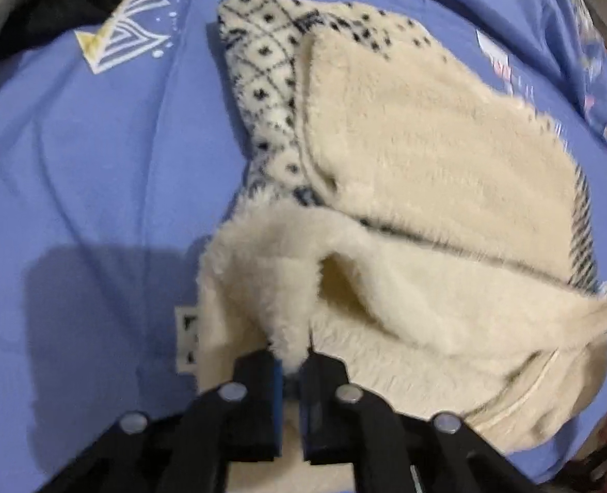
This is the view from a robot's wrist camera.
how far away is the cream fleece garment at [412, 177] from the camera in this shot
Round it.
17 centimetres
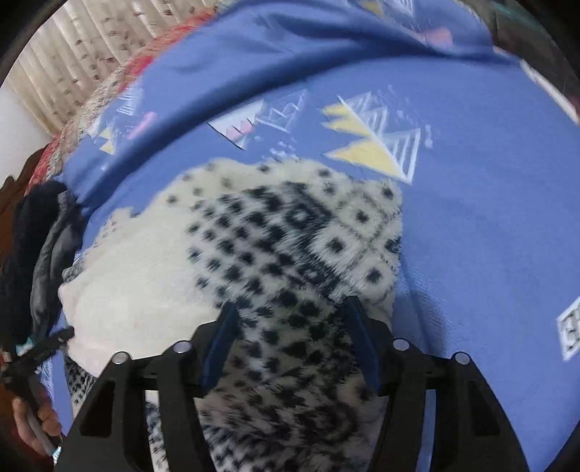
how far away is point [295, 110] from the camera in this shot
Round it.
22 centimetres
